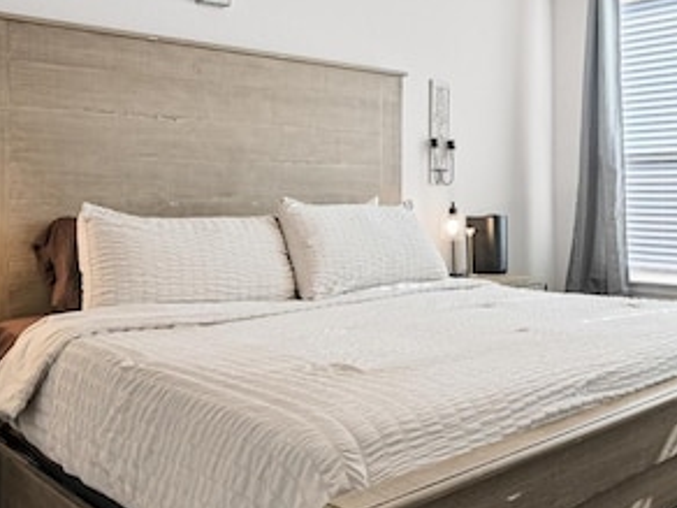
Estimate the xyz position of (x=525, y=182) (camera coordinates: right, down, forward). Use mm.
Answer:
(1140, -438, 4791)

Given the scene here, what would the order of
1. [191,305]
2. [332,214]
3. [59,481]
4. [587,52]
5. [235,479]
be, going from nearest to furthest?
[235,479] → [59,481] → [191,305] → [332,214] → [587,52]

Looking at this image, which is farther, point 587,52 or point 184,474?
point 587,52

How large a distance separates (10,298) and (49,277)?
14 cm

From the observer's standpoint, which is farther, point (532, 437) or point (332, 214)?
point (332, 214)

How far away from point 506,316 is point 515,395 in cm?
89

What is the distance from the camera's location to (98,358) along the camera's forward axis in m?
2.12

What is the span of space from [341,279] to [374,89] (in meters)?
1.26

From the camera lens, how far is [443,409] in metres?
1.51

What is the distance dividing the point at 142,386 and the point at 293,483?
63 centimetres

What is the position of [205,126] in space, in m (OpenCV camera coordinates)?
(-0.53, -0.52, 3.36)

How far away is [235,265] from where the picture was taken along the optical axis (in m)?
2.90

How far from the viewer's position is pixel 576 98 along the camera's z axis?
477cm

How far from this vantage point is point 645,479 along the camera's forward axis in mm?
1817

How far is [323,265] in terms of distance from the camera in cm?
302

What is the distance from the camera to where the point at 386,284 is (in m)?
3.17

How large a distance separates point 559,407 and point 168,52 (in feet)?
7.35

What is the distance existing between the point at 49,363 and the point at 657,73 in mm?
3513

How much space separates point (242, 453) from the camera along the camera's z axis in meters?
1.49

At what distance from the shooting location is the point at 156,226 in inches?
113

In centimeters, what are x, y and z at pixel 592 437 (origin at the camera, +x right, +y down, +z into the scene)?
(52, 37, 163)

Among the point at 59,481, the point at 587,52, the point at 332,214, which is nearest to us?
the point at 59,481
